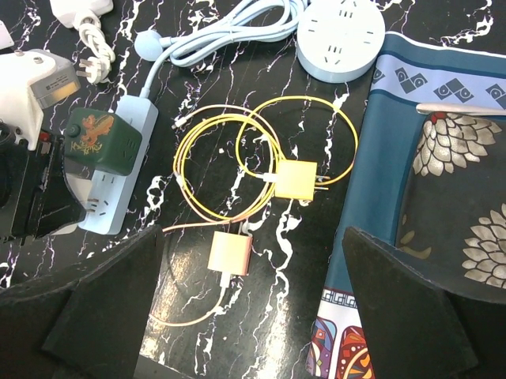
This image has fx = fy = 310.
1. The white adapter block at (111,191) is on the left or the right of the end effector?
Left
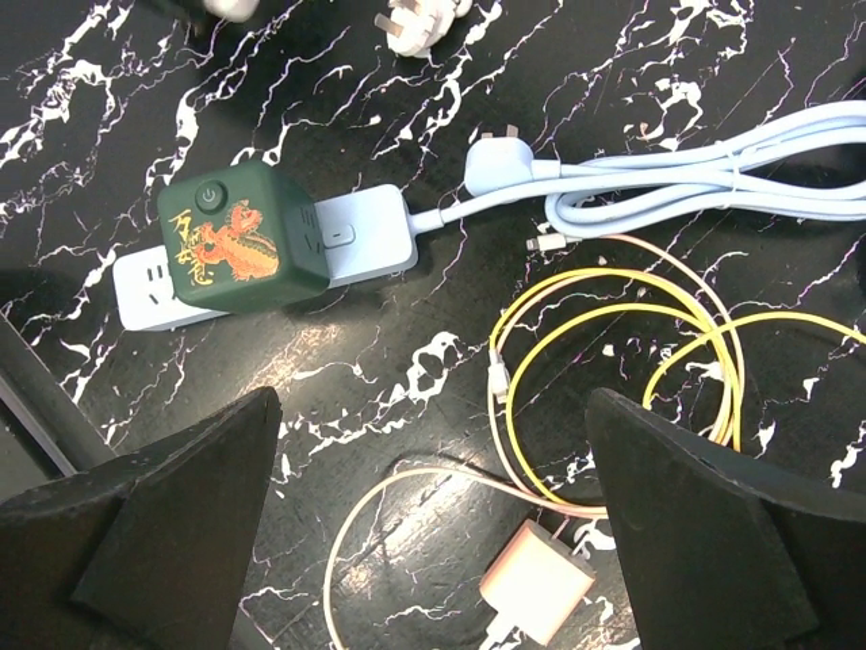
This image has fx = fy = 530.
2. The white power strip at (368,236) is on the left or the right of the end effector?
Left
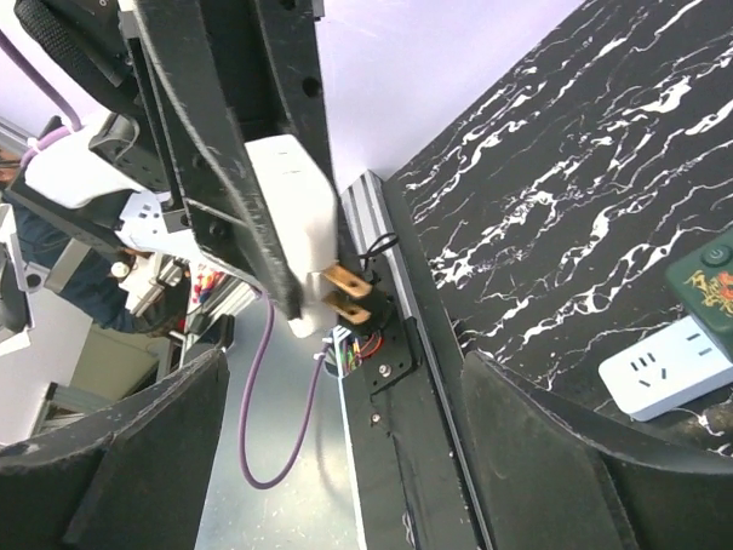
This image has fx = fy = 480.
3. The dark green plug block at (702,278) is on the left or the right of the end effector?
Right
